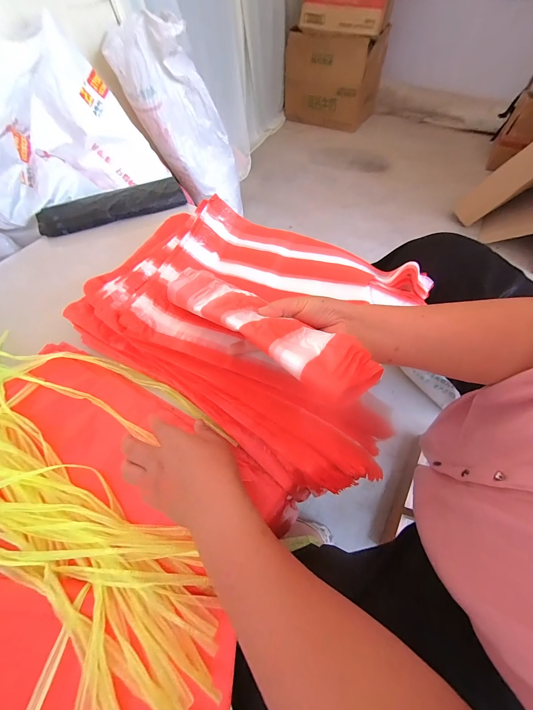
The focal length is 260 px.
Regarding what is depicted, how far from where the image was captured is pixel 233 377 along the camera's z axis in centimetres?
35.9

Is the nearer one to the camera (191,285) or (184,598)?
(184,598)

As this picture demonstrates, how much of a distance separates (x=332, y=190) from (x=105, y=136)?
116.8cm

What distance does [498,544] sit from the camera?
0.23 meters

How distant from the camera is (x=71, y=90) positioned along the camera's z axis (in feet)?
2.43

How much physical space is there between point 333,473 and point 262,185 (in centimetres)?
168.8

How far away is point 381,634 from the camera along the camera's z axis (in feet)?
0.71

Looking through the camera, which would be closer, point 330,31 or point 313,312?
point 313,312

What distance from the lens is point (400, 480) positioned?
72.9 cm

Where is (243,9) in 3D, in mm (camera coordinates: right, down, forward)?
(-123, -1829, 1400)

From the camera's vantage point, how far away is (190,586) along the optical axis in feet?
0.94

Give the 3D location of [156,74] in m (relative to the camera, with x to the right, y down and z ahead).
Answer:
(-0.362, -0.921, 0.867)

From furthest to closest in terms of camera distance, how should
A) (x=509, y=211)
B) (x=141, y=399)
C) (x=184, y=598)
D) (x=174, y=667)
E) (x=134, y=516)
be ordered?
(x=509, y=211) → (x=141, y=399) → (x=134, y=516) → (x=184, y=598) → (x=174, y=667)

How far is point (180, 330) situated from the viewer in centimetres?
39.3

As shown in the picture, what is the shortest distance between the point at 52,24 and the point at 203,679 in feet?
4.33

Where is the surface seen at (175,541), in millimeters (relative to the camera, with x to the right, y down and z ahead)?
(-106, 217, 307)

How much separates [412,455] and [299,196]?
1415mm

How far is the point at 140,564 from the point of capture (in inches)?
11.47

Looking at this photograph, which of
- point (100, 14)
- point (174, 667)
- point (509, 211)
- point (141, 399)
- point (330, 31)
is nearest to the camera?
point (174, 667)

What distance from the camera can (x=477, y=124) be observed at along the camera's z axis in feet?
5.65

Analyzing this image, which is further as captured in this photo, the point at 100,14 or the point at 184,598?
the point at 100,14

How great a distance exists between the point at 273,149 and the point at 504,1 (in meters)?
1.36

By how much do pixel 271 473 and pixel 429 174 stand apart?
6.604ft
